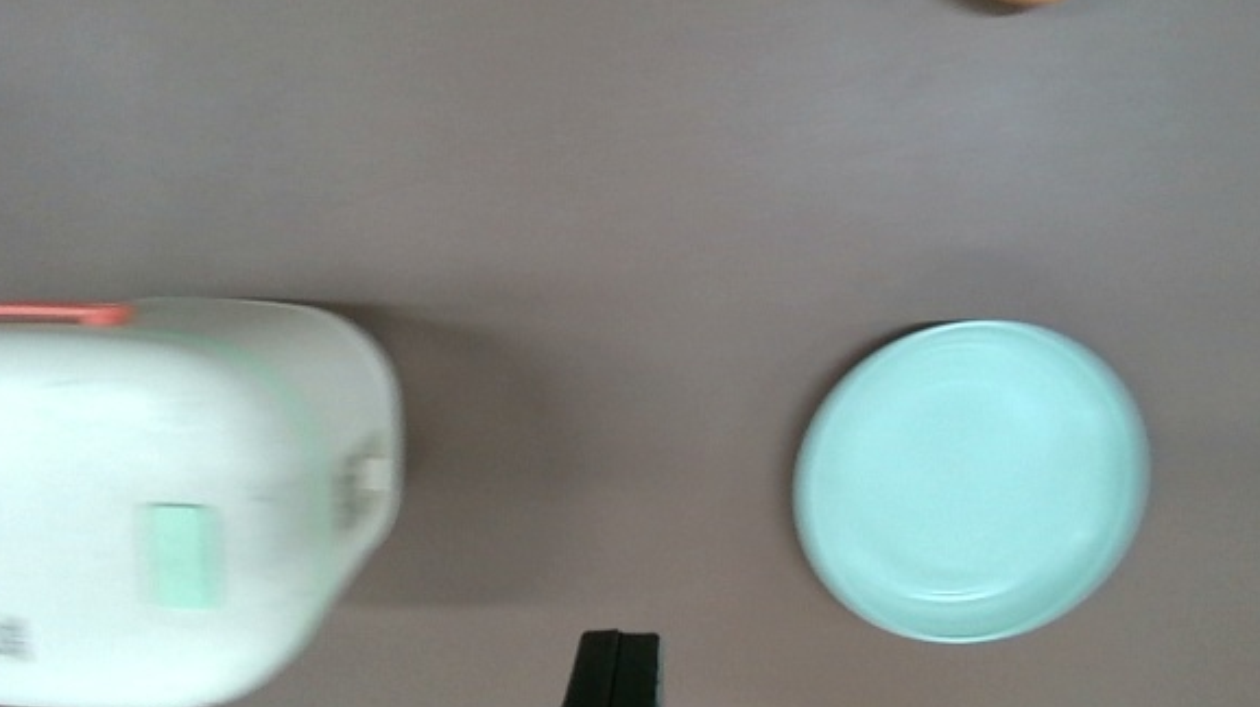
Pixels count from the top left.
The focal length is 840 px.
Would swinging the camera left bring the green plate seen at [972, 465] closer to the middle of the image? No.
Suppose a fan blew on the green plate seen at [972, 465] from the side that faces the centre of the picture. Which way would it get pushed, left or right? Right.
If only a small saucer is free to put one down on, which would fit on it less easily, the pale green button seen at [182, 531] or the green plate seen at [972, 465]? The green plate.
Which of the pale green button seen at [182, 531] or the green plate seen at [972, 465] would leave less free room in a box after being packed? The green plate.
